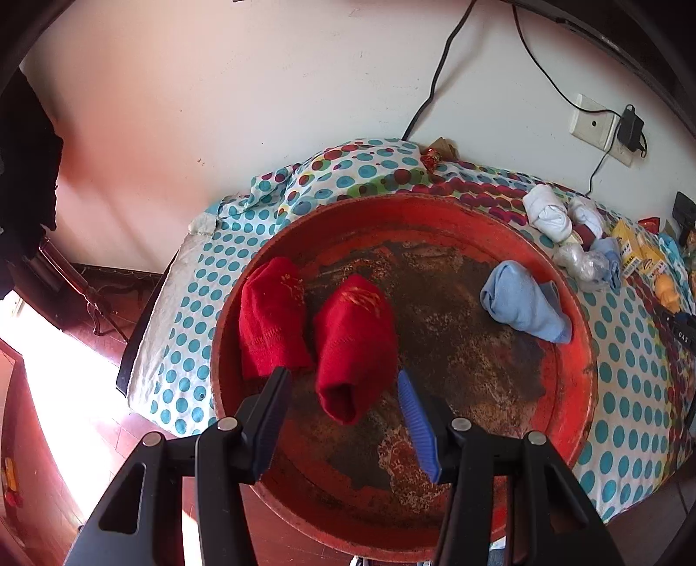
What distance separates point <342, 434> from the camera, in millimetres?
176

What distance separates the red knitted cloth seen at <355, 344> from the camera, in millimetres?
160

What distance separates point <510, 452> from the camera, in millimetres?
62

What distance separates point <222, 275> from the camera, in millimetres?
463

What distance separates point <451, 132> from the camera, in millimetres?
345

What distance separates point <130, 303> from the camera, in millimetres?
1015

